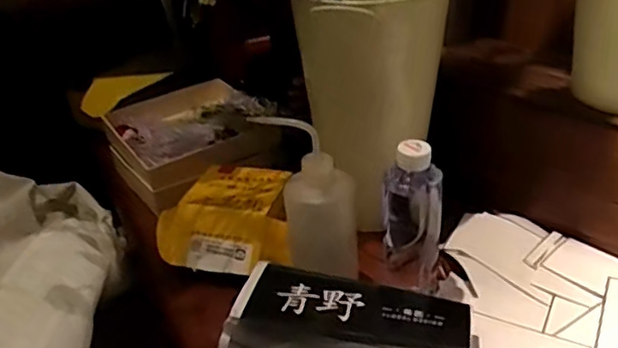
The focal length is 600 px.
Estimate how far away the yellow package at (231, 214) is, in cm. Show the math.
Edges: (156, 225), (286, 225)
True span ≈ 15.5 cm
Span in the image = 286 − 156 = 130 px
Depth = focal length × true span ÷ span in the image = 600 × 15.5 ÷ 130 = 71.5 cm
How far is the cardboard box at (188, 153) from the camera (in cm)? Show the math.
Edges: (135, 192), (279, 128)
True span ≈ 23.4 cm
Span in the image = √((279 − 135)² + (192 − 128)²) = 158 px
Depth = focal length × true span ÷ span in the image = 600 × 23.4 ÷ 158 = 88.9 cm
